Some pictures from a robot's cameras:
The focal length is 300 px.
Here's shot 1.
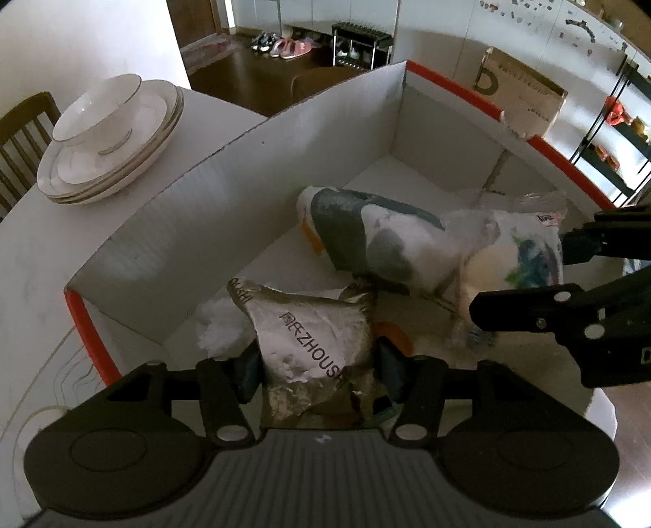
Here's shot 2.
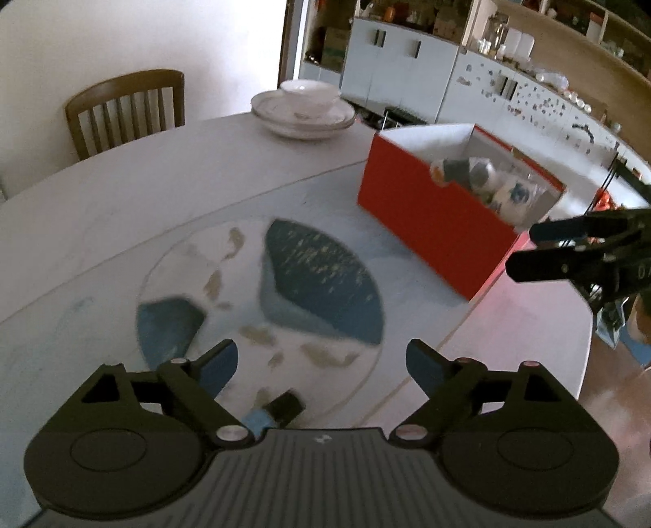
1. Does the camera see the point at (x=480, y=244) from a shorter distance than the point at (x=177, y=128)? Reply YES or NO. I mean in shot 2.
YES
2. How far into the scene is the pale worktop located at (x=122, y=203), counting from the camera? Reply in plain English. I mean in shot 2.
Looks like 0.352 meters.
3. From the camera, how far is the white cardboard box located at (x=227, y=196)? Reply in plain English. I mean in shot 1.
Roughly 0.167 meters.
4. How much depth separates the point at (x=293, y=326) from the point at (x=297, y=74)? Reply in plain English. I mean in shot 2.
The point at (x=297, y=74) sits 2.403 meters further back.
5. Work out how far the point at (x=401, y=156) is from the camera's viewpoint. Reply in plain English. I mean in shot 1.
0.277 meters, roughly.
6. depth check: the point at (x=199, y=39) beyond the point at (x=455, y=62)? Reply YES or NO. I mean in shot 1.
YES
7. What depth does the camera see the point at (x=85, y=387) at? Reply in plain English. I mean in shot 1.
Its depth is about 0.185 meters.
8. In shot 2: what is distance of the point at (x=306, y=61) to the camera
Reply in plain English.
Around 2.531 meters.
